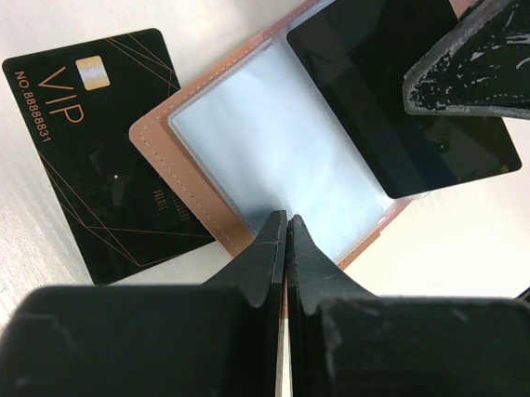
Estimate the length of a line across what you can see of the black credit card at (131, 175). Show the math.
Physical span ≈ 8.4 cm
Opposite edges: (79, 45), (166, 259)
Span in pixels = sqrt((166 - 79)^2 + (259 - 45)^2) = 231 px
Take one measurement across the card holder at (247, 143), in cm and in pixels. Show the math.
Physical span ≈ 10.2 cm
Opposite edges: (257, 36), (391, 219)
Span in pixels = sqrt((391 - 257)^2 + (219 - 36)^2) = 227 px
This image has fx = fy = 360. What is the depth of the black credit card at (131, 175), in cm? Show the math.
Distance = focal length * physical span / span in pixels = 360 * 8.4 / 231 = 13.1 cm
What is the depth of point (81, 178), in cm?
12.8
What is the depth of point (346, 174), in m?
0.160
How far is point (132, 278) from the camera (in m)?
0.136
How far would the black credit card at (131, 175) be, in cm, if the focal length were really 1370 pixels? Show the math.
Distance = focal length * physical span / span in pixels = 1370 * 8.4 / 231 = 49.8 cm
